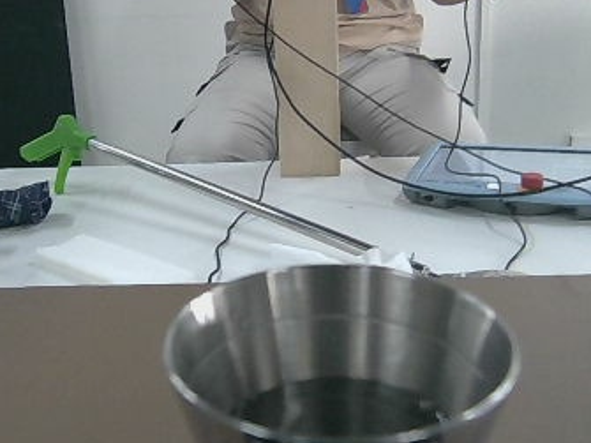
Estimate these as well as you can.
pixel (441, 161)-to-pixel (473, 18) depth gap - 1.28 metres
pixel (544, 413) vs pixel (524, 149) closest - Pixel (544, 413)
